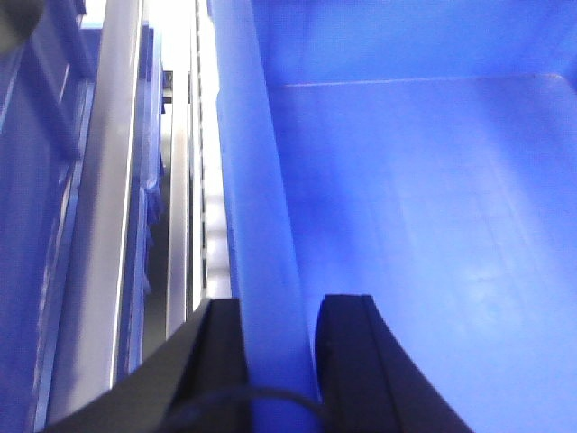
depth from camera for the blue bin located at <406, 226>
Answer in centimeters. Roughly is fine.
31cm
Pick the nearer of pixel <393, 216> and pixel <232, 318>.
pixel <232, 318>
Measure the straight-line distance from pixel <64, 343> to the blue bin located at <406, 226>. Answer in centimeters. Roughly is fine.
24cm
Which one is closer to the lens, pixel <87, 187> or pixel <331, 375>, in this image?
pixel <331, 375>
